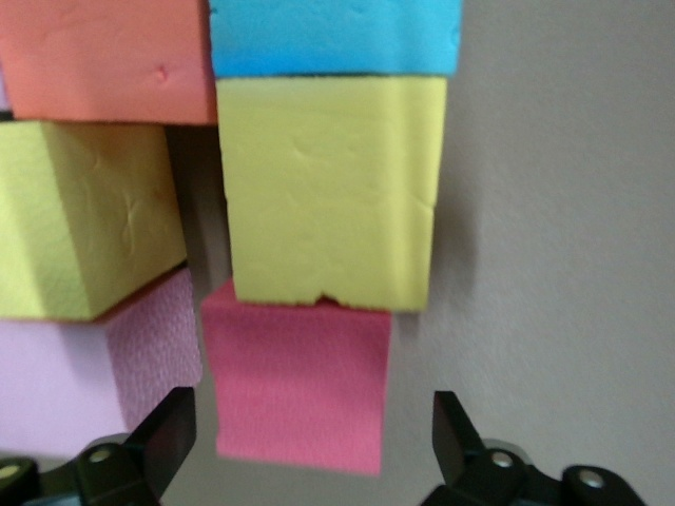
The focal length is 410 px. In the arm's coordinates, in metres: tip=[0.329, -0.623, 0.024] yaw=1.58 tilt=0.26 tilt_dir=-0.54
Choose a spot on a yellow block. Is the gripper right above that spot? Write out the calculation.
Yellow block: at (329, 189)
Spot straight below the gripper: (315, 411)
Offset right in the picture ~ 0.013 m
Offset up in the picture ~ 0.094 m
Picture right, in the arm's axes = (cos(yaw), sin(yaw)) = (cos(1.58), sin(1.58)) = (-0.009, 1.000)
Picture up, in the arm's axes = (-sin(yaw), cos(yaw)) = (-1.000, -0.009)
Move = offset right * picture right + offset up * picture up = 0.013 * (-0.009, 1.000) + 0.094 * (-1.000, -0.009) = (-0.094, 0.012) m
Goal = tip + move = (0.329, -0.623) + (-0.094, 0.012) = (0.235, -0.611) m
Length of the move = sqrt((-0.094)**2 + 0.012**2) = 0.095 m
Lined up (within 0.02 m)? 0.095 >= 0.02, so no
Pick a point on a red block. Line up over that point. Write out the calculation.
Red block: at (301, 390)
Spot straight below the gripper: (315, 411)
Offset right in the picture ~ 0.002 m
Offset up in the picture ~ 0.030 m
Picture right, in the arm's axes = (cos(yaw), sin(yaw)) = (cos(1.58), sin(1.58)) = (-0.009, 1.000)
Picture up, in the arm's axes = (-sin(yaw), cos(yaw)) = (-1.000, -0.009)
Move = offset right * picture right + offset up * picture up = 0.002 * (-0.009, 1.000) + 0.030 * (-1.000, -0.009) = (-0.030, 0.002) m
Goal = tip + move = (0.329, -0.623) + (-0.030, 0.002) = (0.299, -0.621) m
Length of the move = sqrt((-0.030)**2 + 0.002**2) = 0.030 m
Already lined up (within 0.02 m)? 0.030 >= 0.02, so no
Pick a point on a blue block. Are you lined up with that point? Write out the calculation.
Blue block: at (335, 38)
Spot straight below the gripper: (315, 411)
Offset right in the picture ~ 0.016 m
Offset up in the picture ~ 0.130 m
Picture right, in the arm's axes = (cos(yaw), sin(yaw)) = (cos(1.58), sin(1.58)) = (-0.009, 1.000)
Picture up, in the arm's axes = (-sin(yaw), cos(yaw)) = (-1.000, -0.009)
Move = offset right * picture right + offset up * picture up = 0.016 * (-0.009, 1.000) + 0.130 * (-1.000, -0.009) = (-0.130, 0.015) m
Goal = tip + move = (0.329, -0.623) + (-0.130, 0.015) = (0.199, -0.608) m
Length of the move = sqrt((-0.130)**2 + 0.015**2) = 0.131 m
Lined up (within 0.02 m)? 0.131 >= 0.02, so no
